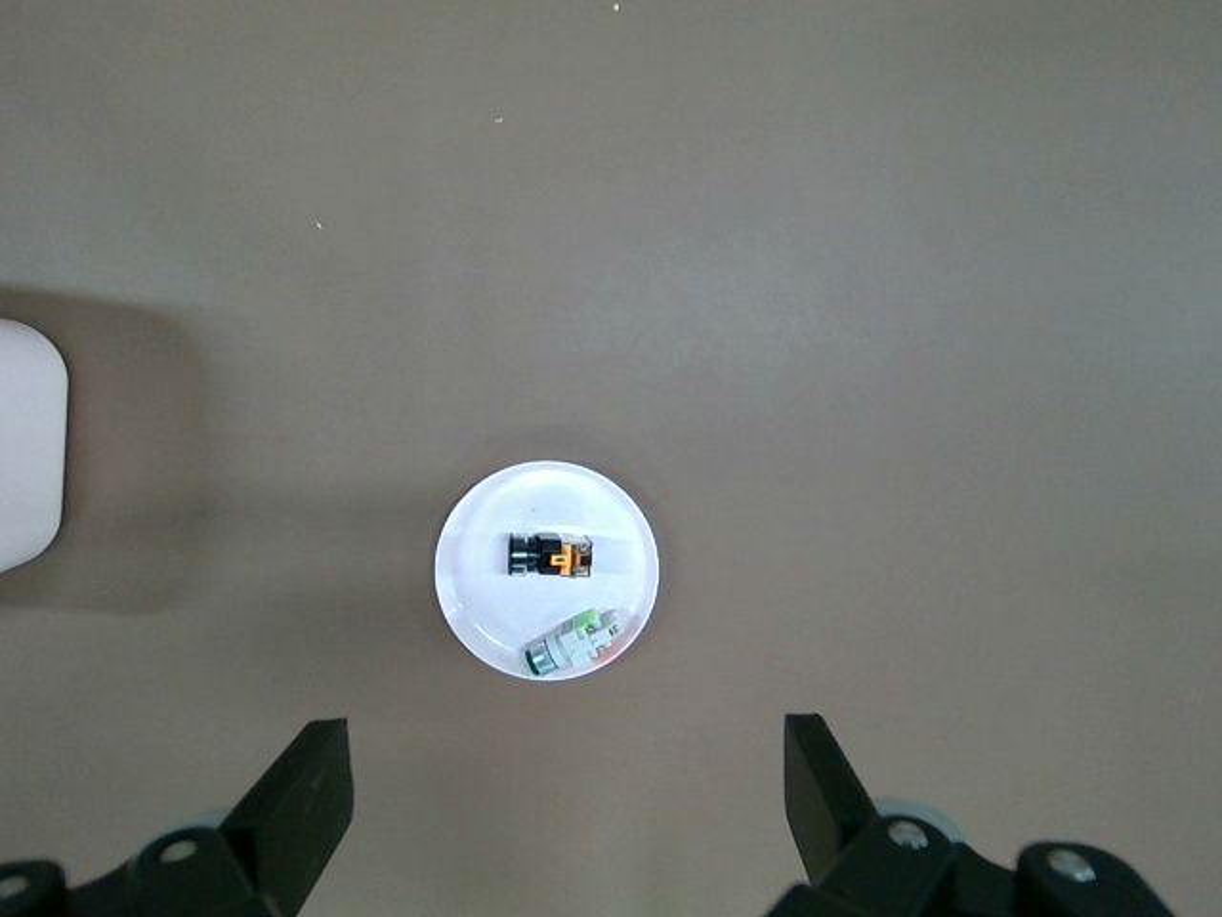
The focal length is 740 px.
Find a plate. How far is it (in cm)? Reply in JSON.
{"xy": [499, 612], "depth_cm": 62.7}
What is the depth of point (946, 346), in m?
0.62
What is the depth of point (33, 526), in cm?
56.3
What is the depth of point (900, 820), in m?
0.11
